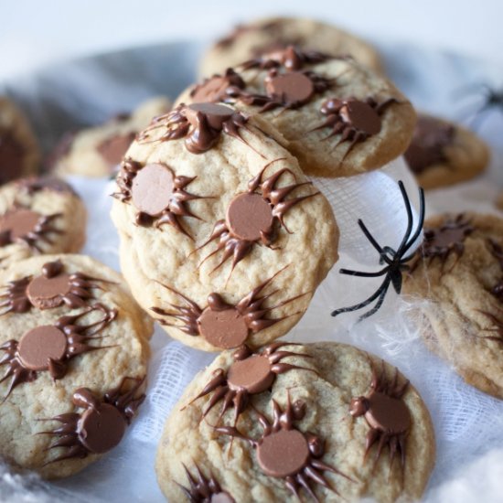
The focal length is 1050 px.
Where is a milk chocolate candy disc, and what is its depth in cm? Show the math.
Pixel: (283, 453)
Edges: (259, 464), (306, 442)
Apparent size = √((306 - 259)² + (464 - 442)²) = 52 px
True size ≈ 1.5 cm
Distance from the camera = focal length · true size / apparent size = 1050 · 1.5 / 52 = 30.3 cm
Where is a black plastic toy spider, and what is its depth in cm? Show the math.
Pixel: (389, 258)
Edges: (359, 320), (422, 188)
Apparent size = √((422 - 359)² + (320 - 188)²) = 146 px
True size ≈ 4.5 cm
Distance from the camera = focal length · true size / apparent size = 1050 · 4.5 / 146 = 32.4 cm
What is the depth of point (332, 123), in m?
0.341
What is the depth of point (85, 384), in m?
0.325
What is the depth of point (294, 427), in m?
0.304
